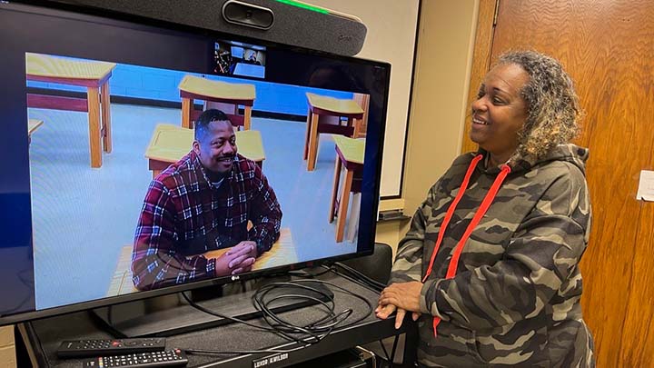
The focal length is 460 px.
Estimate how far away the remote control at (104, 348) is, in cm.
99.5
